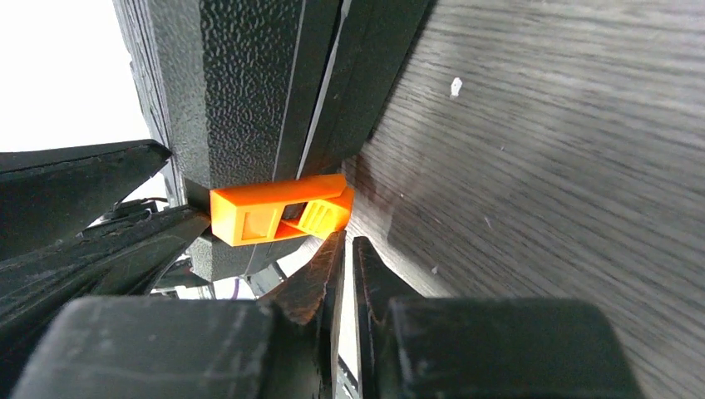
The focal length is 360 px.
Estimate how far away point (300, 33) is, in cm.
7.6
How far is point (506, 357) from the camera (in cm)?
3.1
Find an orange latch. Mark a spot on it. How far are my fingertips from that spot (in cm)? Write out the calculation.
Where the fingertips would meet: at (347, 241), depth: about 14.9 cm
Orange latch: at (248, 207), depth: about 11.7 cm
Ahead = object depth - fingertip depth = 11.7 - 14.9 = -3.2 cm
Right of the fingertips: about -3.2 cm
Down from the fingertips: about -1.5 cm
Distance = sqrt(ahead^2 + right^2 + down^2) = sqrt((-3.2)^2 + (-3.2)^2 + (-1.5)^2) = 4.8 cm
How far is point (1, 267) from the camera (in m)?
0.094
